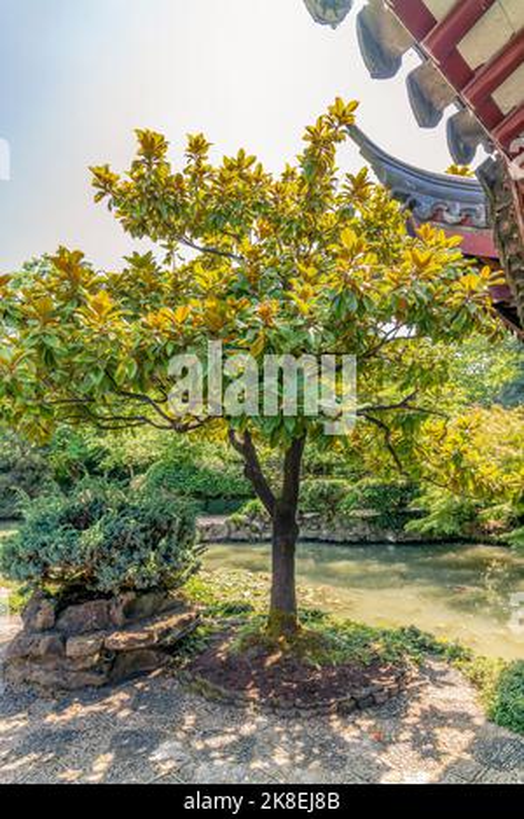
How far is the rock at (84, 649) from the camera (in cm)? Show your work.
Edge pixels: (65, 649), (102, 644)
Actual size ~ 26.4 cm
Size in the image = sqrt((102 - 65)**2 + (649 - 644)**2) = 37 px
Focal length ~ 520 px
Depth = focal length * actual size / size in the image = 520 * 26.4 / 37 = 371.0 cm
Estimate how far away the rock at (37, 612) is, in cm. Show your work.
Edge pixels: (39, 592), (39, 632)
Actual size ~ 30.8 cm
Size in the image = 632 - 592 = 40 px
Depth = focal length * actual size / size in the image = 520 * 30.8 / 40 = 400.4 cm
